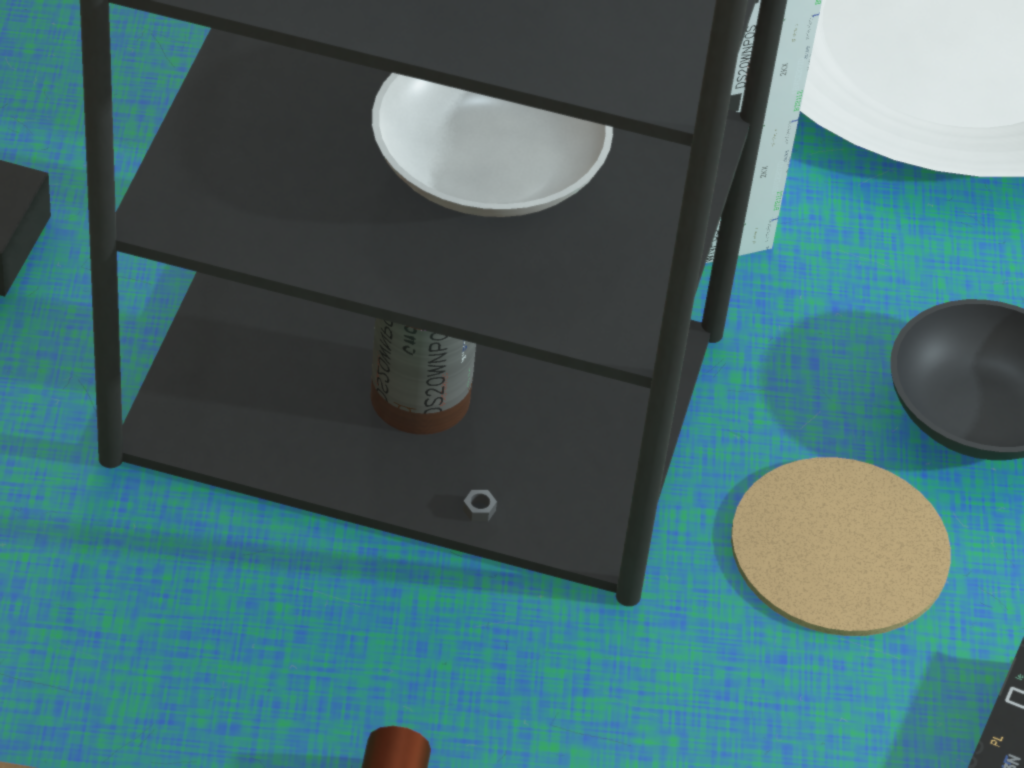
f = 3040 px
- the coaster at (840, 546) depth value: 1.37 meters
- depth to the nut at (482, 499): 1.36 meters
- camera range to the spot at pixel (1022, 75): 1.58 meters
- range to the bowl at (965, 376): 1.44 meters
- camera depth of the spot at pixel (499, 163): 1.30 meters
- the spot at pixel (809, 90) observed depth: 1.55 meters
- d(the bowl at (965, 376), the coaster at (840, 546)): 0.13 meters
